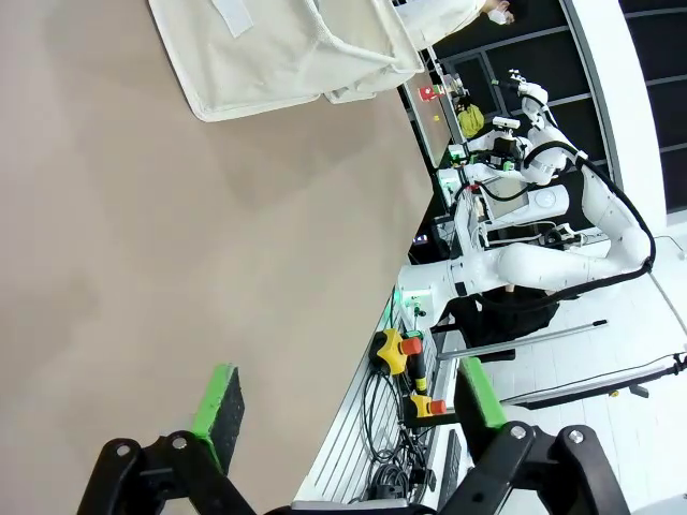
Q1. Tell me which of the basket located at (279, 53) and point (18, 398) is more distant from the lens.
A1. The basket located at (279, 53) lies farther out.

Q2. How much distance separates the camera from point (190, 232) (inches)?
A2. Estimated at 11.1 in.

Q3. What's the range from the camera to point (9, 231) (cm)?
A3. It's about 15.3 cm away.

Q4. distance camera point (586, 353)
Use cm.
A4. Depth: 255.6 cm.

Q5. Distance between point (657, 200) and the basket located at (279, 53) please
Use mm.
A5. That's roughly 4826 mm.

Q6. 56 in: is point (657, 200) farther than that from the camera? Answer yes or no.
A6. yes

